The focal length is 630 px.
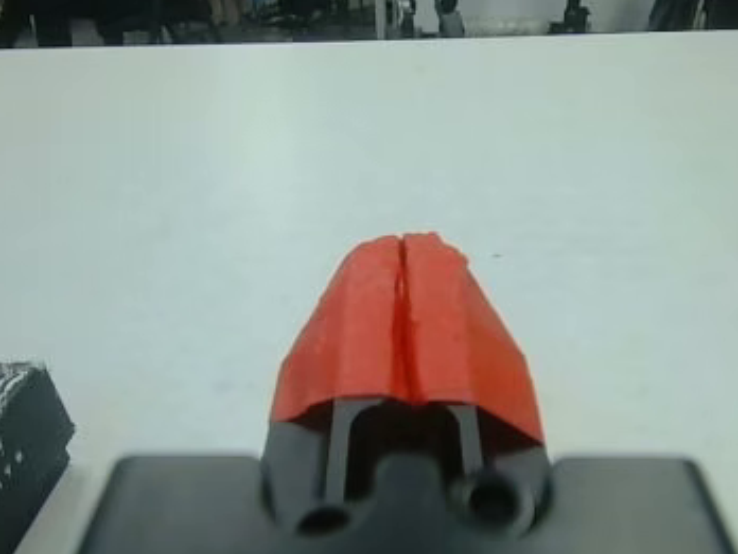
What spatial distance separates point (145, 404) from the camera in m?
0.191

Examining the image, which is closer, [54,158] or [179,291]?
[179,291]

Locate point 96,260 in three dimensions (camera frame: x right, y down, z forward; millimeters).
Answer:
(-115, -7, 274)

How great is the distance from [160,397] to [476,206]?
6.44 inches

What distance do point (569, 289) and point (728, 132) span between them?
0.634 feet

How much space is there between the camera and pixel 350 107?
43.7 cm

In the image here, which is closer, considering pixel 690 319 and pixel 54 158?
pixel 690 319

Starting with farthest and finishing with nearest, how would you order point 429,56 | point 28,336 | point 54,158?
1. point 429,56
2. point 54,158
3. point 28,336

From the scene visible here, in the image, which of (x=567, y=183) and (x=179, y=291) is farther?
(x=567, y=183)

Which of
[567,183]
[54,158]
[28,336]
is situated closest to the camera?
[28,336]

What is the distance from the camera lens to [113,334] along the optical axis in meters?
0.224

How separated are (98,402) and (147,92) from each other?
0.378 metres

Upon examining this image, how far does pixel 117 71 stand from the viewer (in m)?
0.583

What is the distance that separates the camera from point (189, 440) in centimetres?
17.6

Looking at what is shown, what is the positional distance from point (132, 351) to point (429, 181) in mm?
168

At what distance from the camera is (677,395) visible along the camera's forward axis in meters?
0.174

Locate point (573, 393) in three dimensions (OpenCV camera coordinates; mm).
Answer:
(59, 34, 178)

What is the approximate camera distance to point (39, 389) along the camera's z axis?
0.162m

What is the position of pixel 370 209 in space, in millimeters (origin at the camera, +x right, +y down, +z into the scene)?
(1, -32, 298)

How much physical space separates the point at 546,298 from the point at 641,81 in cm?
29.2

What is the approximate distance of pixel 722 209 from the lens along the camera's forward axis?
0.889 feet

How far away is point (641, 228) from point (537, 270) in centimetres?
5.7

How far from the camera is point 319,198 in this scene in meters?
0.313
